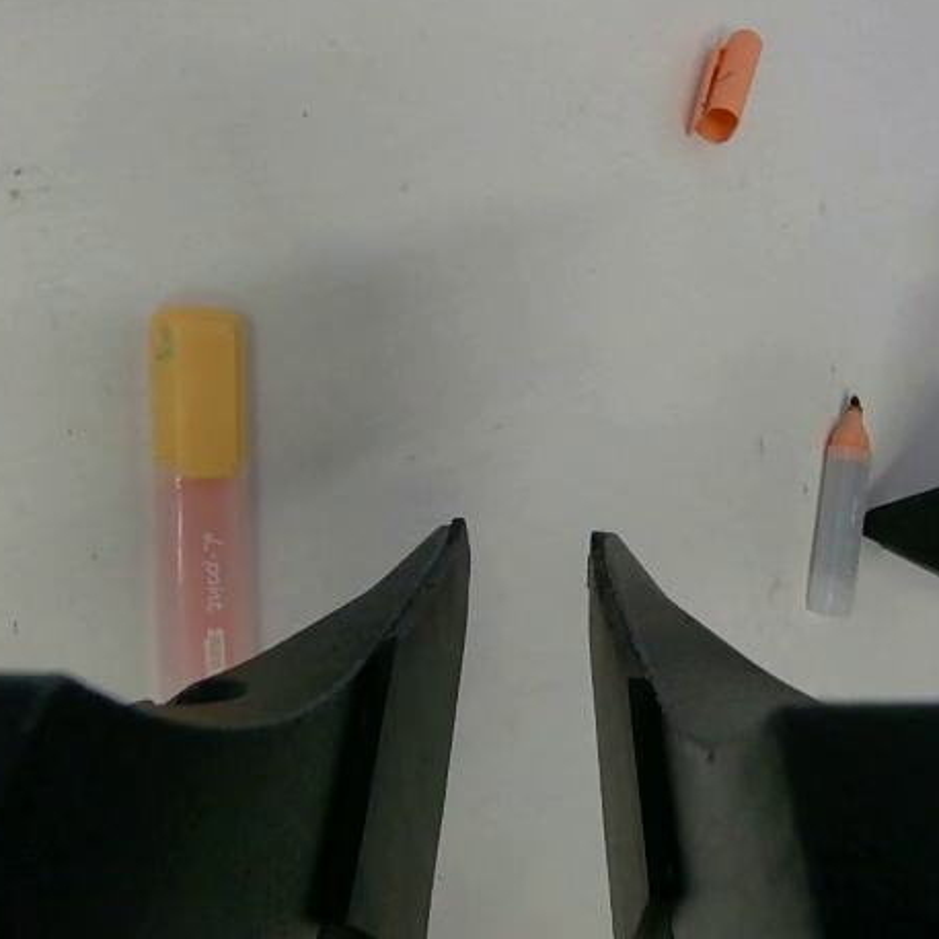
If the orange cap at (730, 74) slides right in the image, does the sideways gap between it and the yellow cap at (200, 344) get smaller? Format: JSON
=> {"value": "no"}
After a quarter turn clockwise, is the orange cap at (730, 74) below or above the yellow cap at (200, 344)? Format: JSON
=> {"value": "below"}
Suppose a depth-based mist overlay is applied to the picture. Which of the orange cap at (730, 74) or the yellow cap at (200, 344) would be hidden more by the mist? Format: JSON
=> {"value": "the orange cap"}
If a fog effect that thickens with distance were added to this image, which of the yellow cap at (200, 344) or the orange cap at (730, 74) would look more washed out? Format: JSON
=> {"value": "the orange cap"}
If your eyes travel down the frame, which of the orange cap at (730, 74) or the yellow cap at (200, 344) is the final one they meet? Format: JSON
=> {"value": "the yellow cap"}
